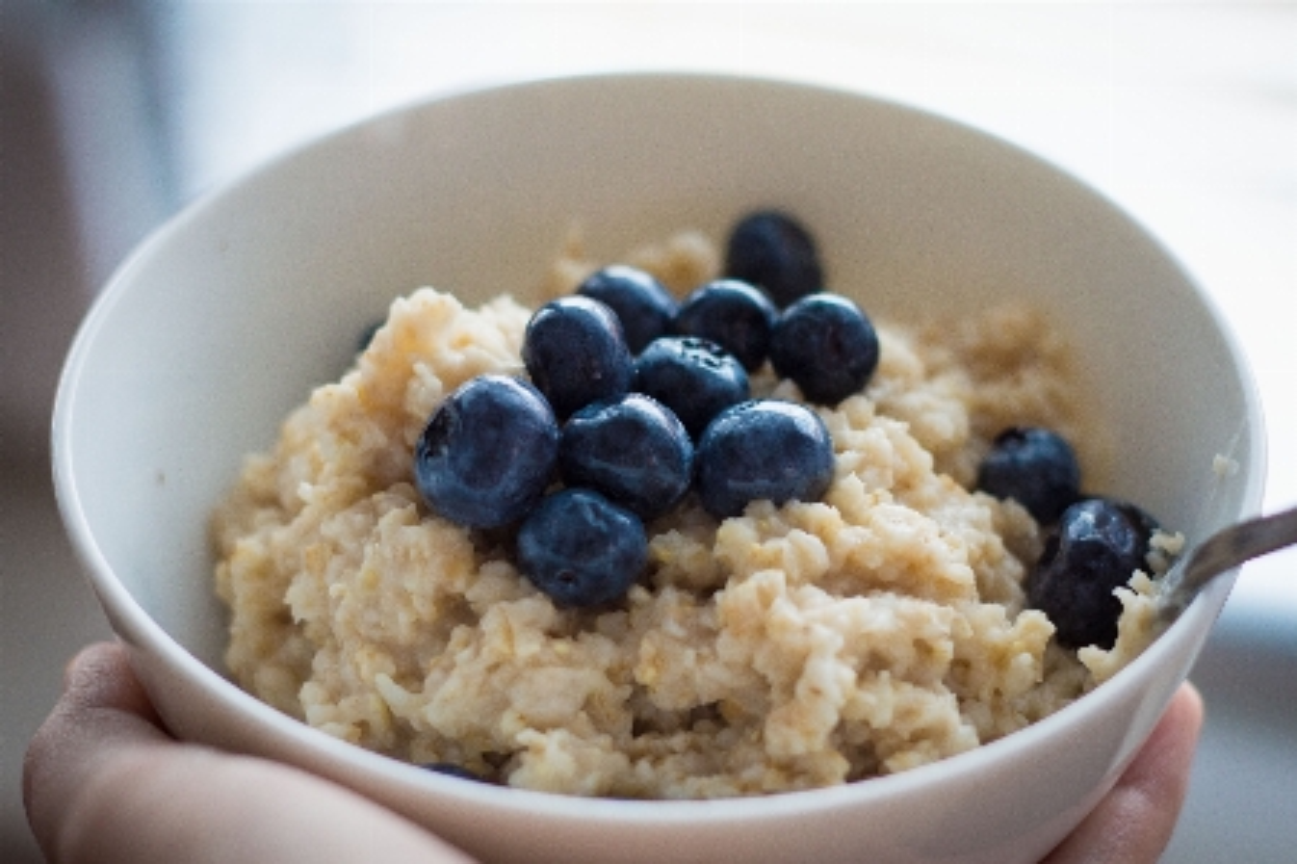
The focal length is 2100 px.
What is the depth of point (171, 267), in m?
0.271
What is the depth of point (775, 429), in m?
0.239
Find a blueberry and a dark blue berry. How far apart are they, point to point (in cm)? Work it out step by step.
Blueberry: pixel (1090, 567), depth ≈ 24.7 cm
Dark blue berry: pixel (486, 452), depth ≈ 23.1 cm
Gap across the image ≈ 7.1 cm
Depth gap = 24.7 - 23.1 = 1.6 cm
Straight-line distance = sqrt(gap across the image^2 + depth gap^2) = sqrt(7.1^2 + 1.6^2) = 7.3 cm
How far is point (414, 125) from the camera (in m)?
0.296
